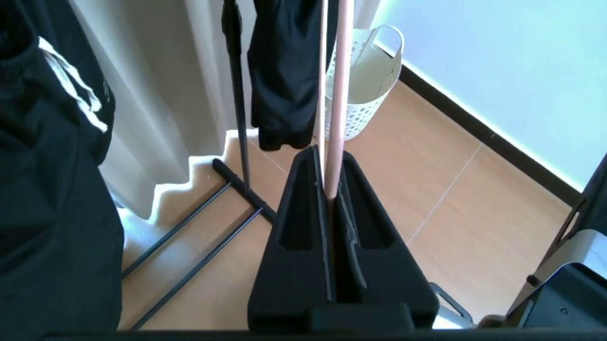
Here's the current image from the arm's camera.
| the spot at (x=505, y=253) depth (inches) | 50.6 |
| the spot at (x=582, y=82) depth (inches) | 43.4 |
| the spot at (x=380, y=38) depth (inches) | 52.6 |
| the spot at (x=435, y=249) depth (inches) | 49.8 |
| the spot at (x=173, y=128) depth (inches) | 39.9 |
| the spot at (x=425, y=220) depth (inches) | 52.2 |
